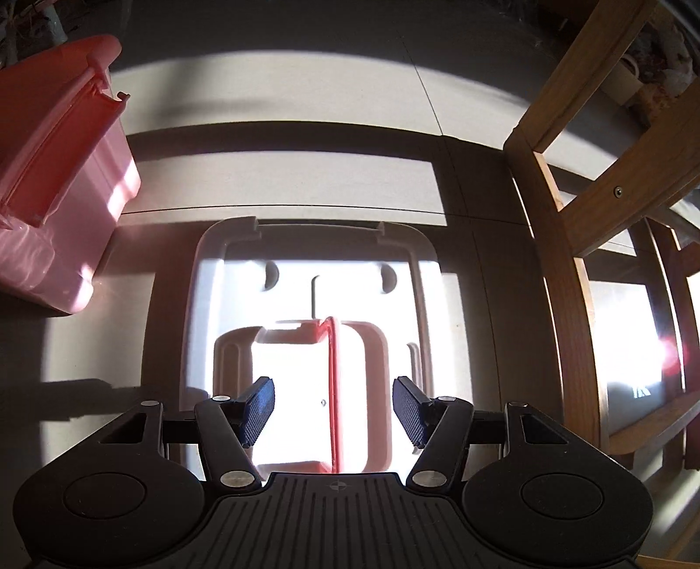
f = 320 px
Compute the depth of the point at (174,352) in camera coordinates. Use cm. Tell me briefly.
About 22.2 centimeters from the camera.

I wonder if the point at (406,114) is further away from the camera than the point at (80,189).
yes

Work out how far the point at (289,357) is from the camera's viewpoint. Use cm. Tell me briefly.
Approximately 21.7 centimeters.

